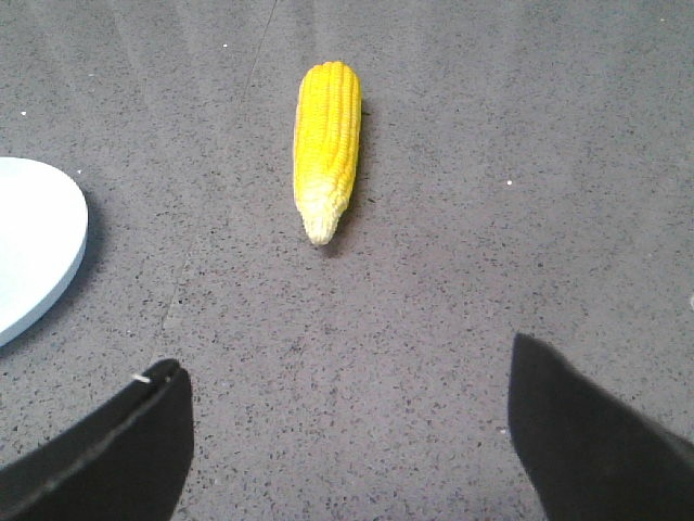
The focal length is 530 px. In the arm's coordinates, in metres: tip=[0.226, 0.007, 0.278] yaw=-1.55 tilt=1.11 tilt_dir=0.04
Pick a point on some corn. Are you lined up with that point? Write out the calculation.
Corn: at (329, 107)
Spot straight below the gripper: below the image
Gap right in the image: about -0.019 m
Gap up in the image: about 0.292 m
Image right, in the arm's axes = (cos(yaw), sin(yaw)) = (cos(-1.55), sin(-1.55)) = (0.021, -1.000)
Image up, in the arm's axes = (-sin(yaw), cos(yaw)) = (1.000, 0.021)
Move = gap right * image right + gap up * image up = -0.019 * (0.021, -1.000) + 0.292 * (1.000, 0.021) = (0.292, 0.025) m
Target = tip + move = (0.226, 0.007) + (0.292, 0.025) = (0.518, 0.032) m
Length of the move = sqrt(0.292^2 + 0.025^2) = 0.293 m
Lined up (within 0.02 m)? 0.293 >= 0.02, so no
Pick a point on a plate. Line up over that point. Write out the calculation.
Plate: at (41, 201)
Spot straight below the gripper: below the image
Gap right in the image: about -0.231 m
Gap up in the image: about 0.239 m
Image right, in the arm's axes = (cos(yaw), sin(yaw)) = (cos(-1.55), sin(-1.55)) = (0.021, -1.000)
Image up, in the arm's axes = (-sin(yaw), cos(yaw)) = (1.000, 0.021)
Move = gap right * image right + gap up * image up = -0.231 * (0.021, -1.000) + 0.239 * (1.000, 0.021) = (0.234, 0.236) m
Target = tip + move = (0.226, 0.007) + (0.234, 0.236) = (0.460, 0.243) m
Length of the move = sqrt(0.234^2 + 0.236^2) = 0.332 m
Lined up before moving (within 0.02 m)? 0.332 >= 0.02, so no
